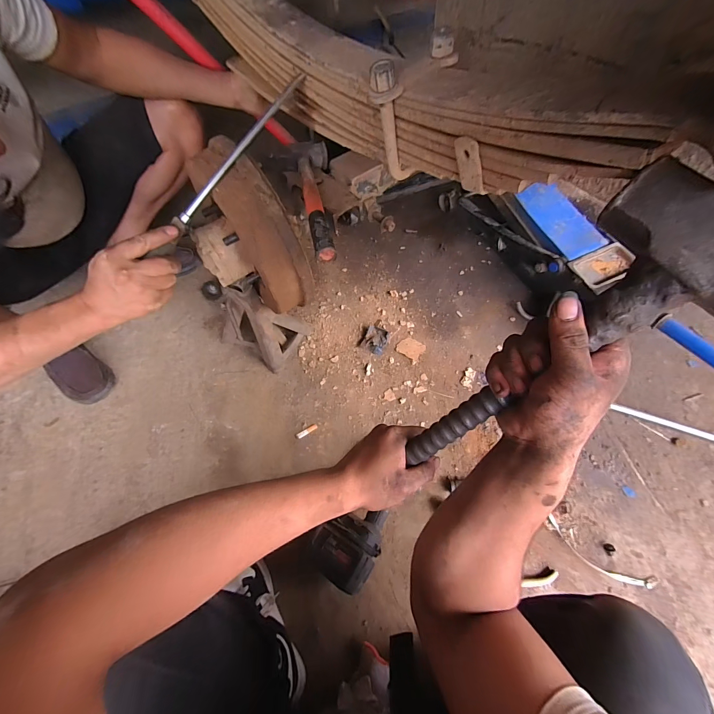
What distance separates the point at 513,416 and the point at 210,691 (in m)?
0.359

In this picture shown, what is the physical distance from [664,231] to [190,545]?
374 millimetres

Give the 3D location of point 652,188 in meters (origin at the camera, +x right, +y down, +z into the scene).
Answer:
(0.176, -0.100, 0.192)

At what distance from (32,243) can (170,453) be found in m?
0.508

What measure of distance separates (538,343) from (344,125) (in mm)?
407

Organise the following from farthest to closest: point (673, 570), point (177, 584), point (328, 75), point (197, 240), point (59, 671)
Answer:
point (673, 570)
point (197, 240)
point (328, 75)
point (177, 584)
point (59, 671)

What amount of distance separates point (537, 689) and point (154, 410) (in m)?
0.830

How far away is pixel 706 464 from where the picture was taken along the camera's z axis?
704 millimetres

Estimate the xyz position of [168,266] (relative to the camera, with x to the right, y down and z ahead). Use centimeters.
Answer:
(-25.9, -12.5, 44.5)

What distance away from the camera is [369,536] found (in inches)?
23.14

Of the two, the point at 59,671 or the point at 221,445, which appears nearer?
the point at 59,671

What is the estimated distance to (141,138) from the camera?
27.15 inches

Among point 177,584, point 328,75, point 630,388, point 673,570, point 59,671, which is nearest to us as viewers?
point 59,671

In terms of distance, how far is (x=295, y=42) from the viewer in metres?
0.445

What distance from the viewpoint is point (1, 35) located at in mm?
445

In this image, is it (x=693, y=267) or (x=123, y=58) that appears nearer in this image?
(x=693, y=267)

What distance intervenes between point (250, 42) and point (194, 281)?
58.0cm

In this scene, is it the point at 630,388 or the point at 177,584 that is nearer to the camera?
the point at 177,584

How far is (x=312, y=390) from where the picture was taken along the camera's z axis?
80.8 centimetres

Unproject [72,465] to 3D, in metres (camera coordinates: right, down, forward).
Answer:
(-0.630, 0.241, 0.715)

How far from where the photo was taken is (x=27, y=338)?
41.4 centimetres

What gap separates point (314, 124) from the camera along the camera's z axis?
52.1 centimetres

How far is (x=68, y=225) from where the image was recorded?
2.269ft
